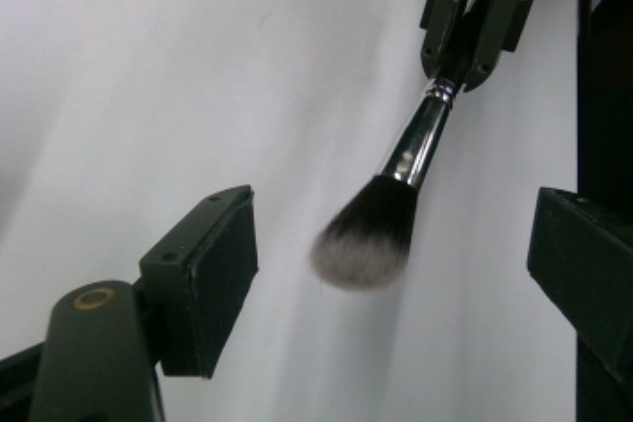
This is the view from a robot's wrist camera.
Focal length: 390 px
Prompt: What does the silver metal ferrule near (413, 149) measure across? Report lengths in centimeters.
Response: 1.2 cm, roughly.

